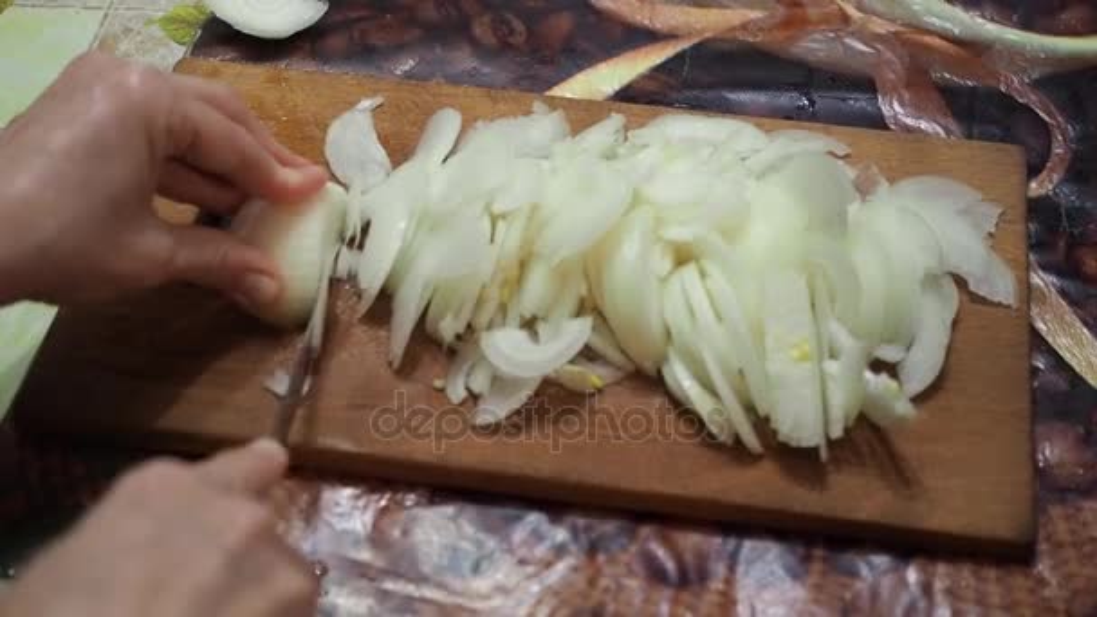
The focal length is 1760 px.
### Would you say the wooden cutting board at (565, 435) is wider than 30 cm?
nope

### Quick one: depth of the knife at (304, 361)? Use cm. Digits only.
64.6

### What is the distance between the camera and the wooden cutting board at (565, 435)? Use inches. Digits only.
24.8

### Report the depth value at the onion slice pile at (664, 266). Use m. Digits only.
0.631

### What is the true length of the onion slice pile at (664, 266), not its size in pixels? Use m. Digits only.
0.240

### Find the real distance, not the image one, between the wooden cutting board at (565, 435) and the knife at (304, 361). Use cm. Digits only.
10.0

